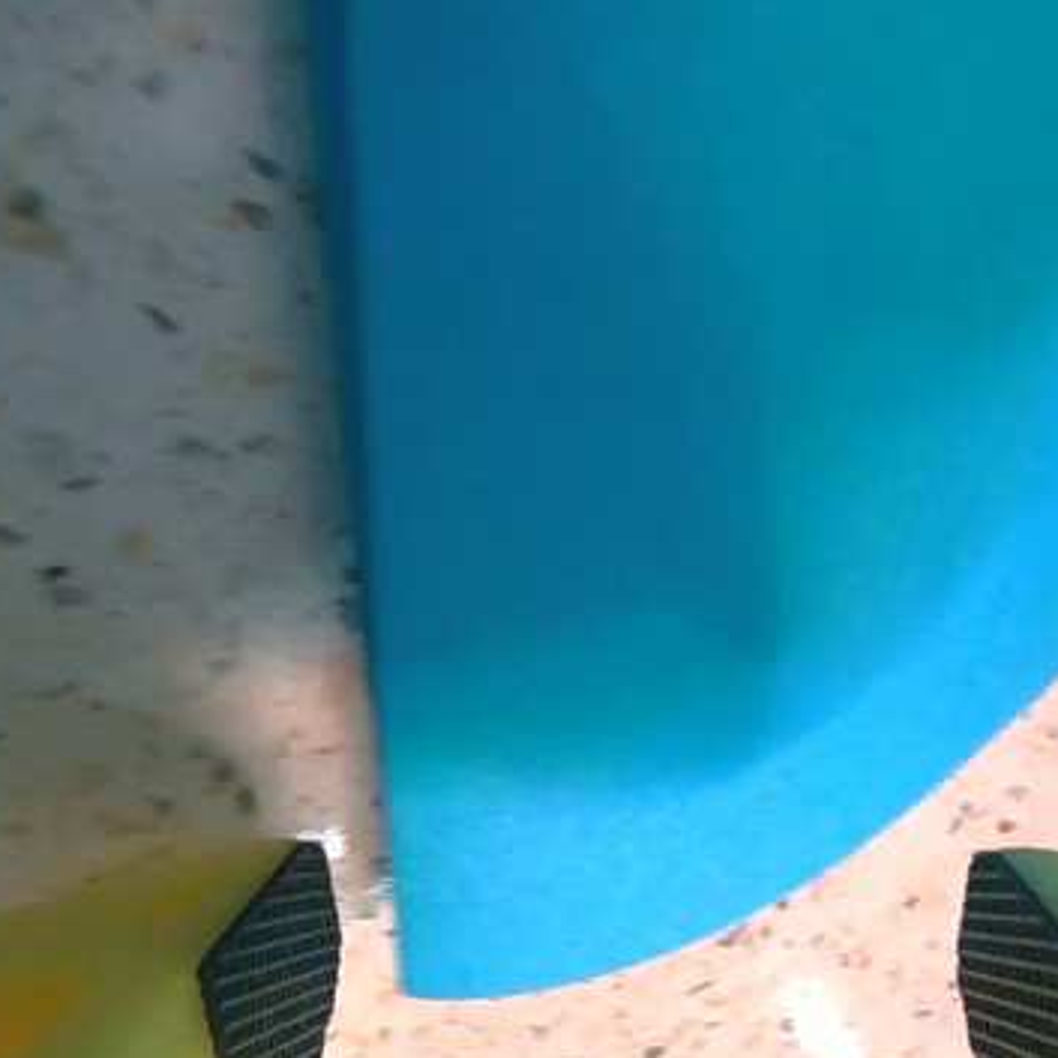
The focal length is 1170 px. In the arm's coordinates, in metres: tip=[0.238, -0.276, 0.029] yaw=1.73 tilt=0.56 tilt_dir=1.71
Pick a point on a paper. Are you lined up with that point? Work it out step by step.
Paper: pixel (753, 292)
Going straight down, the gripper lands at: (549, 772)
Error right in the picture ≈ 0.021 m
Error up in the picture ≈ 0.042 m
Picture right, in the arm's axes = (cos(yaw), sin(yaw)) = (cos(1.73), sin(1.73)) = (-0.159, 0.987)
Picture up, in the arm's axes = (-sin(yaw), cos(yaw)) = (-0.987, -0.159)
Move = error right × picture right + error up × picture up = 0.021 × (-0.159, 0.987) + 0.042 × (-0.987, -0.159) = (-0.045, 0.014) m
New position = tip + move = (0.238, -0.276) + (-0.045, 0.014) = (0.193, -0.262) m
Length of the move = √((-0.045)² + 0.014²) = 0.047 m
Lined up (within 0.02 m)? 0.047 ≥ 0.02, so no
